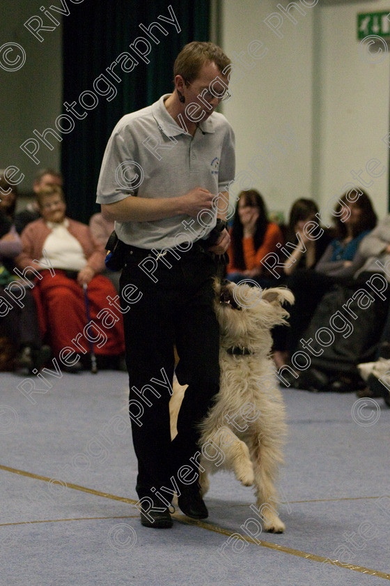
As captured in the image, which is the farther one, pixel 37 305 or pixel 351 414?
pixel 37 305

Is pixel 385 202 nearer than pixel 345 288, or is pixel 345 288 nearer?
pixel 345 288

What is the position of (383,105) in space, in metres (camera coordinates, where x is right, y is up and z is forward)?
(1.72, 1.71, 14.41)

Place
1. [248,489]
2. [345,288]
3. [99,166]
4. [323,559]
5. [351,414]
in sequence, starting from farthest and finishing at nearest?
[99,166] > [345,288] > [351,414] > [248,489] > [323,559]

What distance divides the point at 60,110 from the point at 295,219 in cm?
566

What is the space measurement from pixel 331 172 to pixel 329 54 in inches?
44.1

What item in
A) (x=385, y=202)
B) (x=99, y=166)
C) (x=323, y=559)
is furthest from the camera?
(x=99, y=166)

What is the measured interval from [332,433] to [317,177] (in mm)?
7165

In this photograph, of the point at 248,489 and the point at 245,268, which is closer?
the point at 248,489

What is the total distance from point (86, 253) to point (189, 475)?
8.23 metres

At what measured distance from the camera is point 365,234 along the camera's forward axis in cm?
1236

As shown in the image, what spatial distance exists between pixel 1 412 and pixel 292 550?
15.5 ft

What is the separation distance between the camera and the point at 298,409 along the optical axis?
9.72m

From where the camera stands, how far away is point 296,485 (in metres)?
6.22

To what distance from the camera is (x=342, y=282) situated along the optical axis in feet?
38.7

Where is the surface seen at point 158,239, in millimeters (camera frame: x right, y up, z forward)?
(-118, 171, 5070)

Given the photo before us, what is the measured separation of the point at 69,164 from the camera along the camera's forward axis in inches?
705

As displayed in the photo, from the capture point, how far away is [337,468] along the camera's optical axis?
680 centimetres

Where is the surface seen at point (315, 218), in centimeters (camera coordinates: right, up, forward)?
(101, 62, 1321)

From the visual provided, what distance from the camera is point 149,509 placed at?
5.12 m

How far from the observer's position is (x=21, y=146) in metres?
17.8

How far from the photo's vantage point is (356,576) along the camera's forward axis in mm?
4184

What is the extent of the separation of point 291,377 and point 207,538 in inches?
264
